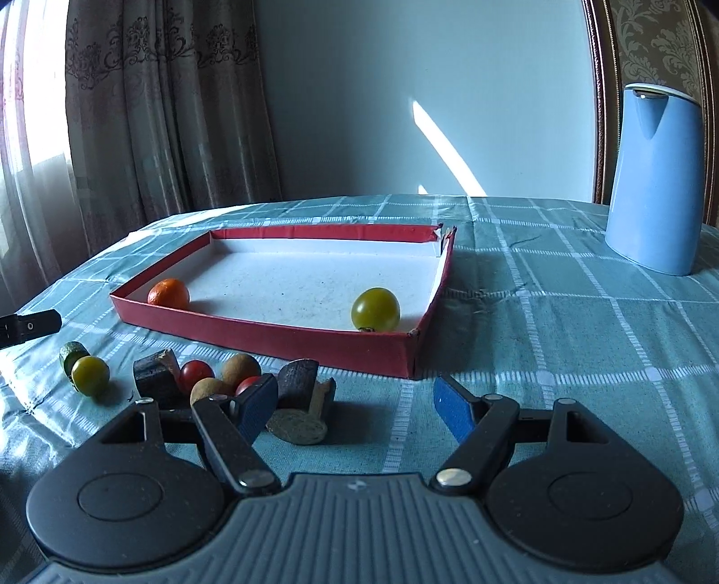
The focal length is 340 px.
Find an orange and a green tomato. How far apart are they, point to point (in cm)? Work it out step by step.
Orange: at (170, 293), depth ~ 28.5 cm
Green tomato: at (375, 311), depth ~ 23.0 cm
Offset in the image plane ~ 18.9 cm
Depth offset = 28.5 - 23.0 = 5.5 cm
Total distance = sqrt(offset in the image plane**2 + depth offset**2) = sqrt(18.9**2 + 5.5**2) = 19.7 cm
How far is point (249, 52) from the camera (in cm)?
108.1
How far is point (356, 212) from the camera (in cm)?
54.8
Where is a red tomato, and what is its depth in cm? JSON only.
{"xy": [193, 372], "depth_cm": 19.7}
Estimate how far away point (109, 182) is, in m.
0.805
